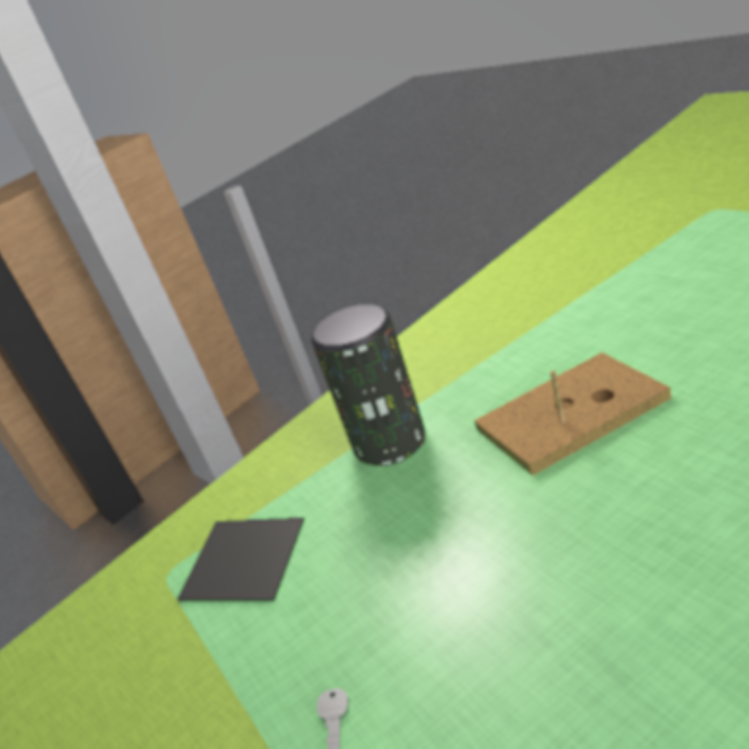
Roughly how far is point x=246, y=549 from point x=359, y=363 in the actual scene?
Approximately 171 millimeters.

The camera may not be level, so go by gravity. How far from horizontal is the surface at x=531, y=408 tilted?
Approximately 0 deg.

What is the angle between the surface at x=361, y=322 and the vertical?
Approximately 90 deg.

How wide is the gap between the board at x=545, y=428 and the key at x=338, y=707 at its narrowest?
Approximately 213 millimeters.

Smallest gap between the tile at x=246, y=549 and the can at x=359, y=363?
Approximately 70 millimeters.

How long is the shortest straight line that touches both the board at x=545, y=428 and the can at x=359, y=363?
Approximately 41 millimeters.

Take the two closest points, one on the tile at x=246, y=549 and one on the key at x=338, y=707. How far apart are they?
Approximately 92 millimeters.

